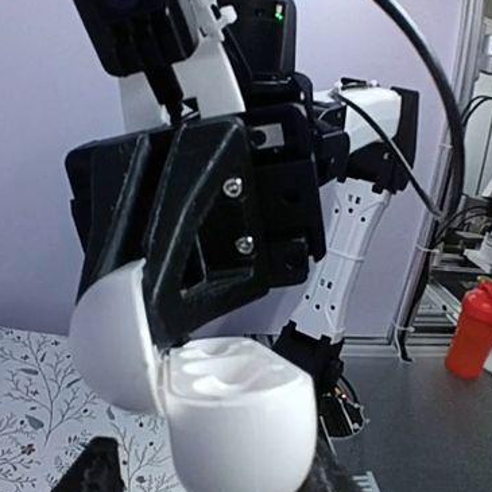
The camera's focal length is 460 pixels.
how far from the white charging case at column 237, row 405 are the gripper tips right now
1.7 inches
